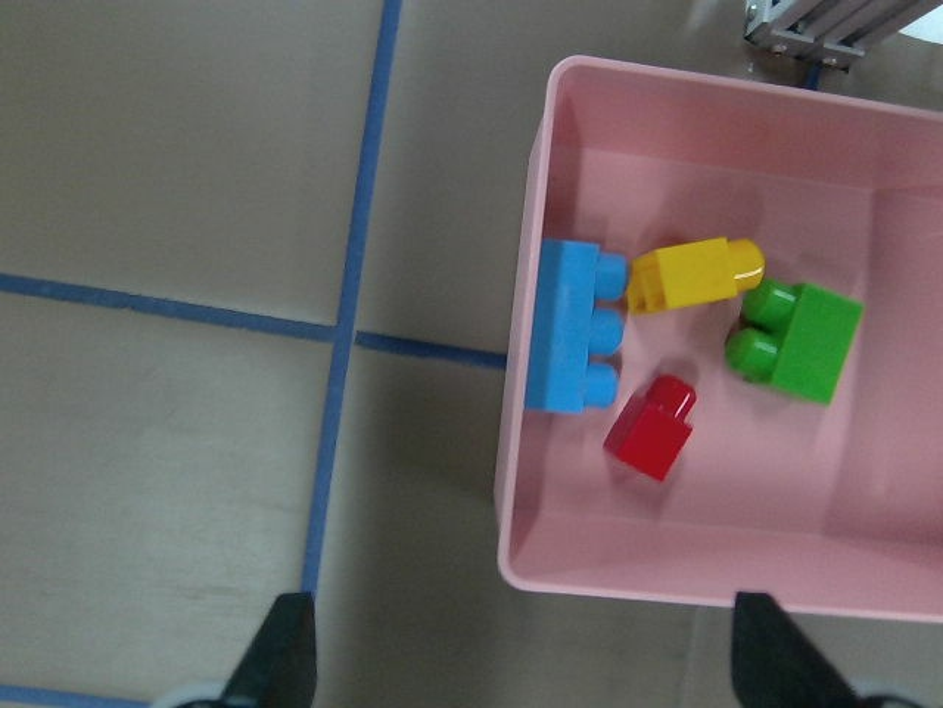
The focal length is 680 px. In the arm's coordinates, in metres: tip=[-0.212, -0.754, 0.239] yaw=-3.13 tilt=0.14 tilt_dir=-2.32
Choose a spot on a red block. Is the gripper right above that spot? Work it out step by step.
Red block: at (646, 438)
Going straight down, the gripper lands at: (461, 449)
Error right in the image ~ 0.101 m
Error up in the image ~ 0.006 m
Image right, in the arm's axes = (cos(yaw), sin(yaw)) = (cos(-3.13), sin(-3.13)) = (-1.000, -0.012)
Image up, in the arm's axes = (-sin(yaw), cos(yaw)) = (0.012, -1.000)
Move = error right * image right + error up * image up = 0.101 * (-1.000, -0.012) + 0.006 * (0.012, -1.000) = (-0.101, -0.007) m
Target = tip + move = (-0.212, -0.754) + (-0.101, -0.007) = (-0.313, -0.761) m
Length of the move = sqrt((-0.101)**2 + (-0.007)**2) = 0.101 m
Lined up (within 0.02 m)? 0.101 >= 0.02, so no
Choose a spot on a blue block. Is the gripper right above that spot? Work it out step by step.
Blue block: at (578, 276)
Going straight down, the gripper lands at: (461, 449)
Error right in the image ~ 0.063 m
Error up in the image ~ 0.096 m
Image right, in the arm's axes = (cos(yaw), sin(yaw)) = (cos(-3.13), sin(-3.13)) = (-1.000, -0.012)
Image up, in the arm's axes = (-sin(yaw), cos(yaw)) = (0.012, -1.000)
Move = error right * image right + error up * image up = 0.063 * (-1.000, -0.012) + 0.096 * (0.012, -1.000) = (-0.062, -0.097) m
Target = tip + move = (-0.212, -0.754) + (-0.062, -0.097) = (-0.274, -0.851) m
Length of the move = sqrt((-0.062)**2 + (-0.097)**2) = 0.115 m
Lined up (within 0.02 m)? 0.115 >= 0.02, so no
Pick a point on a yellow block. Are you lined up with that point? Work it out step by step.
Yellow block: at (702, 272)
Going straight down, the gripper lands at: (461, 449)
Error right in the image ~ 0.125 m
Error up in the image ~ 0.096 m
Image right, in the arm's axes = (cos(yaw), sin(yaw)) = (cos(-3.13), sin(-3.13)) = (-1.000, -0.012)
Image up, in the arm's axes = (-sin(yaw), cos(yaw)) = (0.012, -1.000)
Move = error right * image right + error up * image up = 0.125 * (-1.000, -0.012) + 0.096 * (0.012, -1.000) = (-0.124, -0.098) m
Target = tip + move = (-0.212, -0.754) + (-0.124, -0.098) = (-0.336, -0.852) m
Length of the move = sqrt((-0.124)**2 + (-0.098)**2) = 0.158 m
Lined up (within 0.02 m)? 0.158 >= 0.02, so no
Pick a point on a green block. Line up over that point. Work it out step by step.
Green block: at (793, 345)
Going straight down, the gripper lands at: (461, 449)
Error right in the image ~ 0.184 m
Error up in the image ~ 0.056 m
Image right, in the arm's axes = (cos(yaw), sin(yaw)) = (cos(-3.13), sin(-3.13)) = (-1.000, -0.012)
Image up, in the arm's axes = (-sin(yaw), cos(yaw)) = (0.012, -1.000)
Move = error right * image right + error up * image up = 0.184 * (-1.000, -0.012) + 0.056 * (0.012, -1.000) = (-0.183, -0.058) m
Target = tip + move = (-0.212, -0.754) + (-0.183, -0.058) = (-0.395, -0.812) m
Length of the move = sqrt((-0.183)**2 + (-0.058)**2) = 0.192 m
Lined up to begin with (within 0.02 m)? 0.192 >= 0.02, so no
